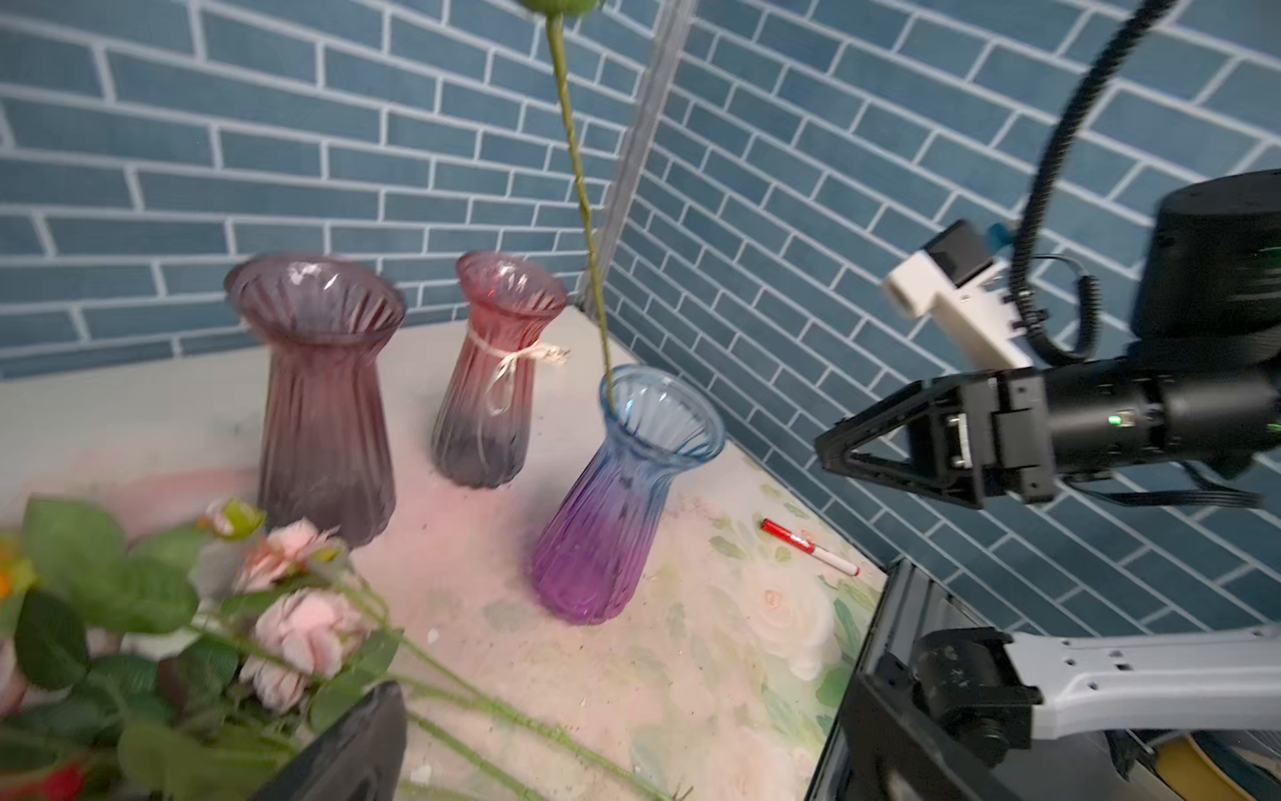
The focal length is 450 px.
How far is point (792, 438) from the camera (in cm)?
77.9
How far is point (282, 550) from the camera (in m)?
0.32
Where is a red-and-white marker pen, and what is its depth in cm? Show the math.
Location: (771, 526)
Edge pixels: (761, 522), (858, 573)
Apparent size = sqrt((858 - 761)^2 + (573 - 522)^2) = 110 px
Actual size ≈ 15.2 cm
Depth = focal length * actual size / apparent size = 450 * 15.2 / 110 = 62.2 cm
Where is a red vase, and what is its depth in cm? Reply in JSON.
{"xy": [326, 312], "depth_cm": 31.7}
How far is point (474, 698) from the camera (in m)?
0.36
